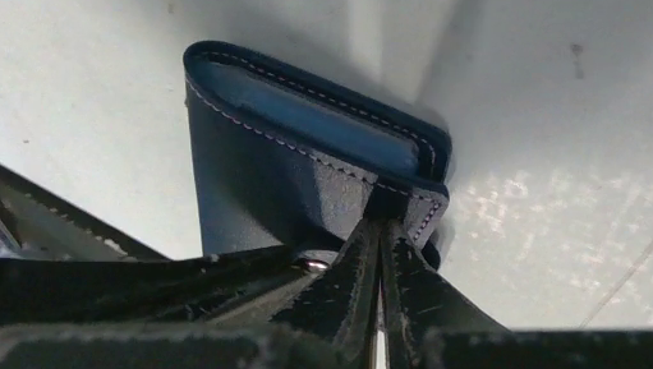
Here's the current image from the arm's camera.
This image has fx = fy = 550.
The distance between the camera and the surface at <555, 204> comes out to 125 mm.
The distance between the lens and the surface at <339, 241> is 156 mm.
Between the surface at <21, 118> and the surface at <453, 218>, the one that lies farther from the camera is the surface at <21, 118>.
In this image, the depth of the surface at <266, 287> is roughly 152 mm.
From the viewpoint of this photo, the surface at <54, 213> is 339 mm away.
